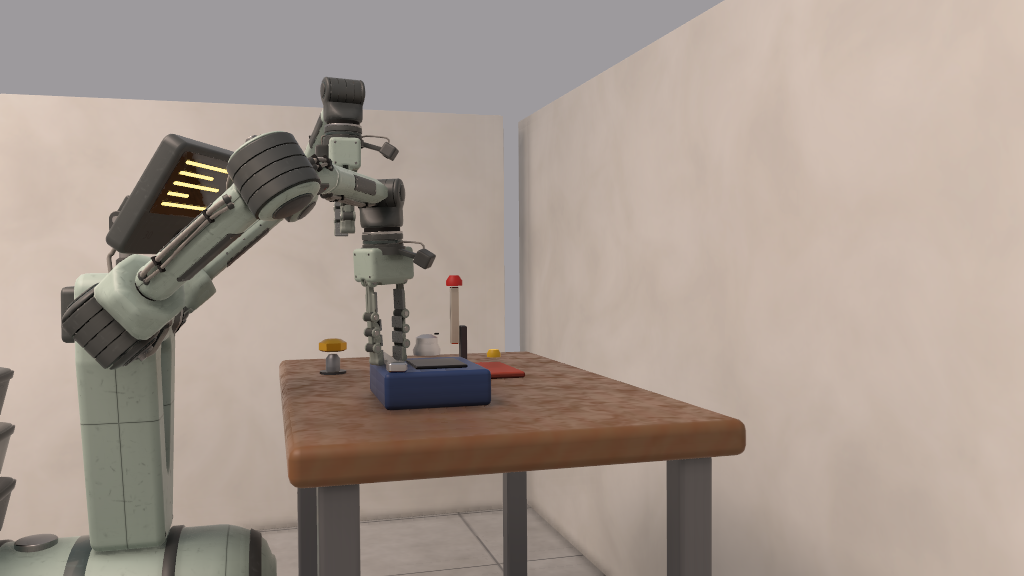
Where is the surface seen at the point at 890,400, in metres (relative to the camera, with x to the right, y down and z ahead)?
(0.647, 0.192, 1.450)

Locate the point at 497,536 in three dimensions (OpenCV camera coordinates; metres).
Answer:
(-0.053, 0.911, 3.108)

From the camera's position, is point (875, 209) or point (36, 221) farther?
point (36, 221)

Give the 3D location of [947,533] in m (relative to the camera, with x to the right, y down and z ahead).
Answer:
(0.684, 0.385, 1.331)

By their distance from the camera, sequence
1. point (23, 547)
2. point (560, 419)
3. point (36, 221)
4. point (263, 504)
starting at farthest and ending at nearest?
point (263, 504) → point (36, 221) → point (23, 547) → point (560, 419)

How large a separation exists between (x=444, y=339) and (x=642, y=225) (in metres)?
1.231

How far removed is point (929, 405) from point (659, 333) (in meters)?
0.984

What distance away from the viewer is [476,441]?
103.8 centimetres

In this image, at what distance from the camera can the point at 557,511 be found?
3156 mm

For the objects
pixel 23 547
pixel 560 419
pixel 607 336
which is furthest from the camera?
pixel 607 336

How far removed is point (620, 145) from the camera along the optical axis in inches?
100.21

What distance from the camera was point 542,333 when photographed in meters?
3.301

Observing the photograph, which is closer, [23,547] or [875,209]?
[23,547]

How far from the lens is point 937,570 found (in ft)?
4.436

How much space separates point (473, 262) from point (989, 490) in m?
2.356

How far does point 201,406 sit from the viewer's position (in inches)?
123.51

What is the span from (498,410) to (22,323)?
95.71 inches

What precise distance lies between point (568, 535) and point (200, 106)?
2.058m

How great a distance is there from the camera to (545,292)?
3258 mm

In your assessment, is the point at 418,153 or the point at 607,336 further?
the point at 418,153

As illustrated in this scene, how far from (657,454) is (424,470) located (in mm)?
306

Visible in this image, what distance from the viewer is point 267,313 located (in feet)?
10.480

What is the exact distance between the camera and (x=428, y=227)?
11.009 feet
